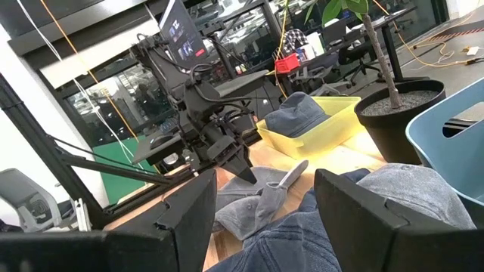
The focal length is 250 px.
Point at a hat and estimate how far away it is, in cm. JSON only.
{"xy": [299, 114], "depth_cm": 59.9}
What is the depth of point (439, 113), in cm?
25.4
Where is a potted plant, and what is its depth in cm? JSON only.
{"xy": [387, 122], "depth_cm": 33.7}
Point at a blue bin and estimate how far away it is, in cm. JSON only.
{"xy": [452, 155], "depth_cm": 26.2}
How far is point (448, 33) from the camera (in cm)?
374.2
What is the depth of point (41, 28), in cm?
306.0
